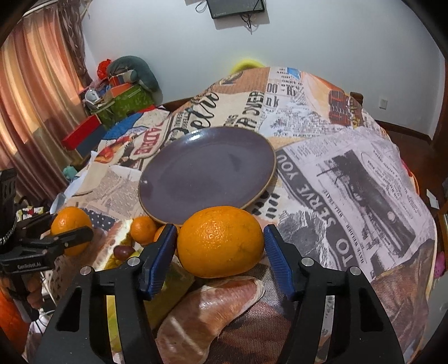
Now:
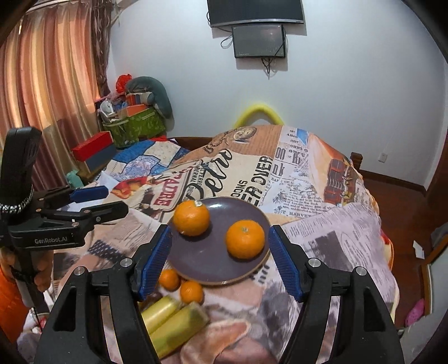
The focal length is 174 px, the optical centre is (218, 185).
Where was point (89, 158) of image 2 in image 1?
[79, 144]
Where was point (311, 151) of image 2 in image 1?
[306, 84]
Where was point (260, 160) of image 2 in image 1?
[251, 95]
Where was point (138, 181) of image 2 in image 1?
[121, 142]
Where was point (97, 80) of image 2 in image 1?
[77, 73]
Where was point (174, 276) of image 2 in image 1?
[148, 223]
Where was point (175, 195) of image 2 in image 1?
[158, 141]
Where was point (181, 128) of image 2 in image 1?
[170, 96]
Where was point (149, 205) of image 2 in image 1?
[128, 157]
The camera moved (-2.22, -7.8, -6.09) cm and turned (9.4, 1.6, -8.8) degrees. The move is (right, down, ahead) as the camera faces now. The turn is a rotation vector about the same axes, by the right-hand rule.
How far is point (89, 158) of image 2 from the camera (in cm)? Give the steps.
In image 1: (79, 144)
Lens distortion: too large to triangulate
Estimated depth ≈ 87.2 cm
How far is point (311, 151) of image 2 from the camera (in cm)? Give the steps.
In image 1: (306, 84)
Lens distortion: too large to triangulate
Estimated depth ≈ 52.9 cm
